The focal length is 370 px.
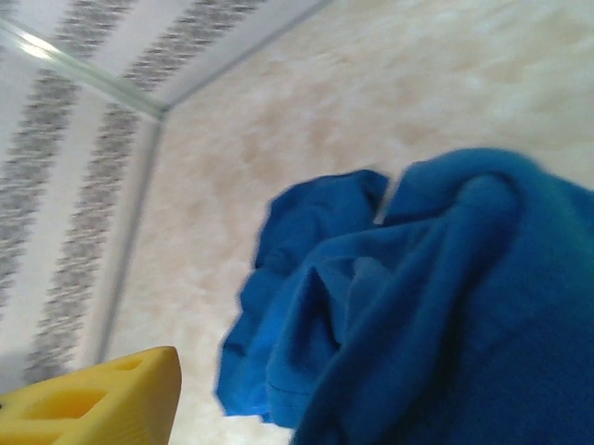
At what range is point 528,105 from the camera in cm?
28.2

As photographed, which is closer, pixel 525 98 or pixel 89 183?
pixel 525 98

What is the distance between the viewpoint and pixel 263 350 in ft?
1.046

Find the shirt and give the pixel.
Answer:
(418, 314)

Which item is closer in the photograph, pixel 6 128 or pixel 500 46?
pixel 500 46

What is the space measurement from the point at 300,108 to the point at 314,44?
10.2 centimetres

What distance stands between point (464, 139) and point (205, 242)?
384 mm

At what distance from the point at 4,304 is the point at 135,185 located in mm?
338

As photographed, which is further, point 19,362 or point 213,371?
point 19,362

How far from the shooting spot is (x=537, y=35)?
292 mm

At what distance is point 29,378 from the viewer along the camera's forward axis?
0.657m

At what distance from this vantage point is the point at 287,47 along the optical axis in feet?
1.809

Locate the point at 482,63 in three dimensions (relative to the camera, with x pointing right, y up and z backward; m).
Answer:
(0.163, 0.144, -0.319)

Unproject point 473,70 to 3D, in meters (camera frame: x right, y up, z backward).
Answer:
(0.158, 0.139, -0.323)

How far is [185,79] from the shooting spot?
0.773 meters

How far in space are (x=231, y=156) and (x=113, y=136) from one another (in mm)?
401

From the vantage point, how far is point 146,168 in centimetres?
83.4

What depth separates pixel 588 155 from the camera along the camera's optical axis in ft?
0.804
